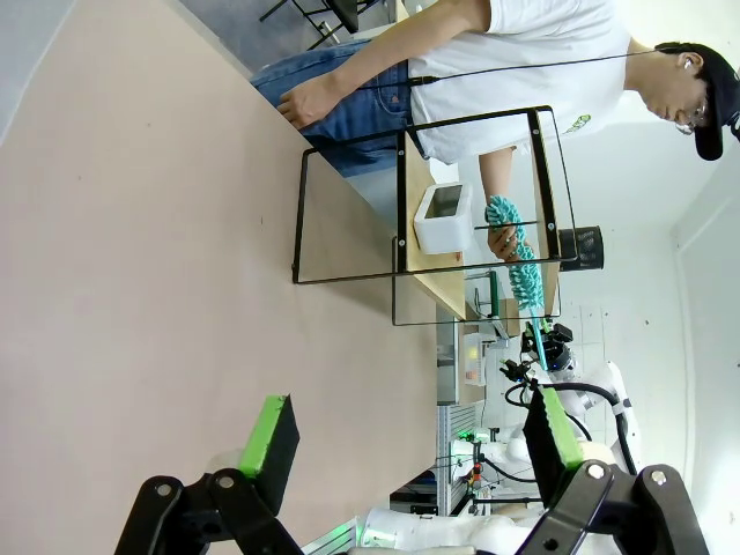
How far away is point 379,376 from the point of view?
81.7 cm

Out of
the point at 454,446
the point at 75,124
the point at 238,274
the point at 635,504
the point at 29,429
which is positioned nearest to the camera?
the point at 635,504

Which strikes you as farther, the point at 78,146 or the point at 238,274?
the point at 238,274

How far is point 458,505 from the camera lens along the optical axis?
2172 millimetres

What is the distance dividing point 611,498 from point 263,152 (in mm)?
521

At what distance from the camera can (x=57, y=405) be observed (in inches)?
9.12

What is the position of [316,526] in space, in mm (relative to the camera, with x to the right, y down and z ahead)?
(-79, 354, 537)

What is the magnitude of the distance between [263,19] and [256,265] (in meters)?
2.167

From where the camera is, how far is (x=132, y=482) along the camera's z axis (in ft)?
0.922

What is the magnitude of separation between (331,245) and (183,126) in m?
0.332

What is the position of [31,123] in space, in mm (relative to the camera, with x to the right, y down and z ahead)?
(-251, -119, 219)

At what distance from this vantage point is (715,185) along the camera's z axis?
2219mm

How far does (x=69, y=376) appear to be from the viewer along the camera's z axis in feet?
0.810

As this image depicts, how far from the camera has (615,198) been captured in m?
2.764

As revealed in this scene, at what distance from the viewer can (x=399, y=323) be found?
37.57 inches

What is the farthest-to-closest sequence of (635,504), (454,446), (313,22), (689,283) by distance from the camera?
(689,283) → (313,22) → (454,446) → (635,504)

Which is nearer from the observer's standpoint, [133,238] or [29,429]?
[29,429]

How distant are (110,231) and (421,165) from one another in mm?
430

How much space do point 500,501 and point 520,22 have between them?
104.41 inches

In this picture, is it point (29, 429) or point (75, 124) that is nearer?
point (29, 429)

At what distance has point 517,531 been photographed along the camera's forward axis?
82.9 centimetres

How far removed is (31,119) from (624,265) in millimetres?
3906

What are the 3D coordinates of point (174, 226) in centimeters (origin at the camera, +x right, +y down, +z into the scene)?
(-18.6, -5.5, 36.5)
